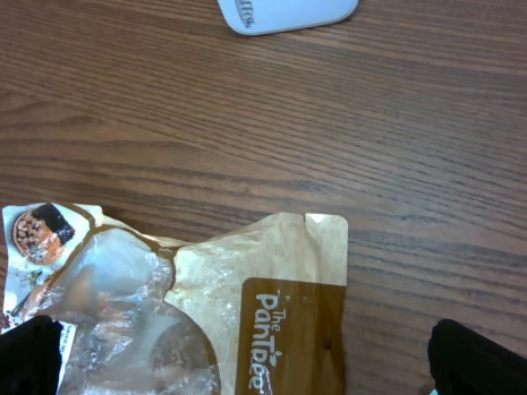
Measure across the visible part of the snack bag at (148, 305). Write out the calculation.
True span: about 21.8 cm
Edges: (5, 305), (341, 305)
Span in the image = 341 - 5 = 336 px
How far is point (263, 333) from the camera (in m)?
0.20
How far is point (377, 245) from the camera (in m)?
0.23
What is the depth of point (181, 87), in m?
0.27
